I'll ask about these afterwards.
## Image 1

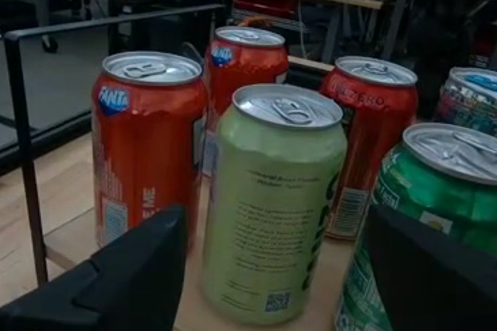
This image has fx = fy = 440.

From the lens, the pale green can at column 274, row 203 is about 21 centimetres away.
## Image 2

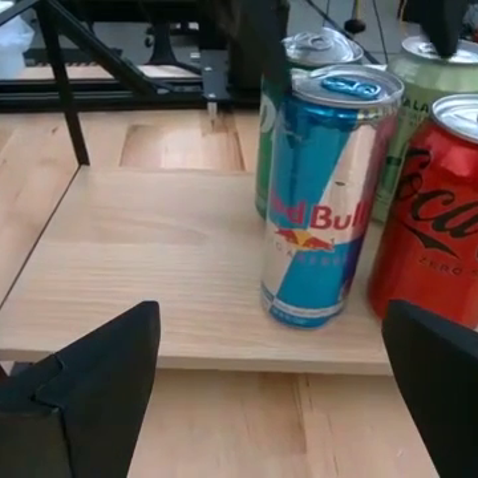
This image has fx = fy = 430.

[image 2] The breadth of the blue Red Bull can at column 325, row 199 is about 5 centimetres.
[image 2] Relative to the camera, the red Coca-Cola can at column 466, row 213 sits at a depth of 18 centimetres.
